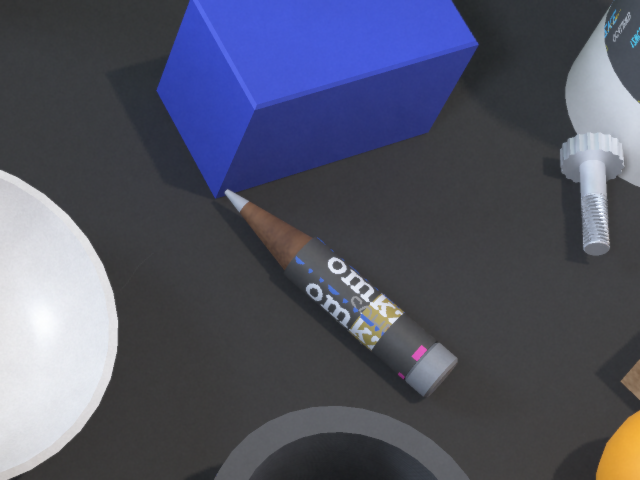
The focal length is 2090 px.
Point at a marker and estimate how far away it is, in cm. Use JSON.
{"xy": [352, 300], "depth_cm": 72.8}
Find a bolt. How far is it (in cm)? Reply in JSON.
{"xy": [593, 174], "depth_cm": 78.6}
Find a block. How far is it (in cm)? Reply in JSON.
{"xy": [307, 81], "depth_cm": 71.6}
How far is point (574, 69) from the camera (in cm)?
82.1
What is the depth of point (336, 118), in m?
0.743
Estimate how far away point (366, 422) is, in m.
0.668
